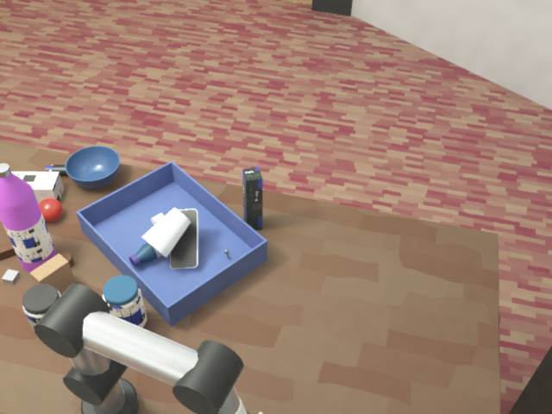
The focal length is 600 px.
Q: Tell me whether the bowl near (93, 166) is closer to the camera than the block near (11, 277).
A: no
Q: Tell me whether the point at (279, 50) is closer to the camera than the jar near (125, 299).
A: no
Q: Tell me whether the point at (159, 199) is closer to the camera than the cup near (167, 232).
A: no
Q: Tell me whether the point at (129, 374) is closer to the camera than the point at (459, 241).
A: yes
